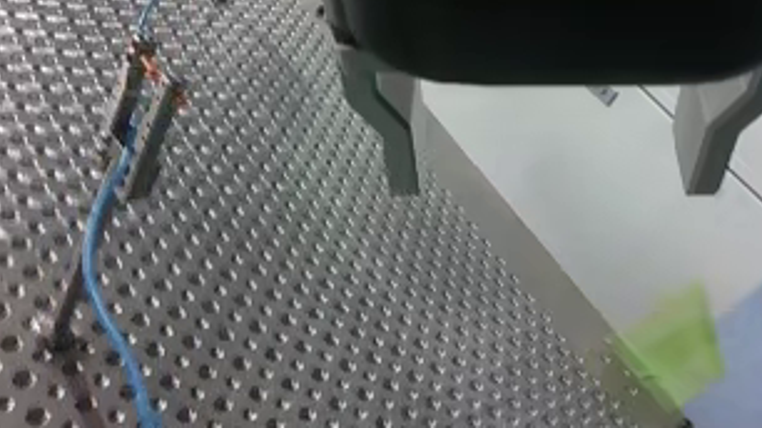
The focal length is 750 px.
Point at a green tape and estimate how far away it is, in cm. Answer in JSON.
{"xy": [666, 349], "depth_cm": 61.8}
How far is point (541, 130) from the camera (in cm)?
121.2
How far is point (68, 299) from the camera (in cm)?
35.2
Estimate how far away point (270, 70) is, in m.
0.656
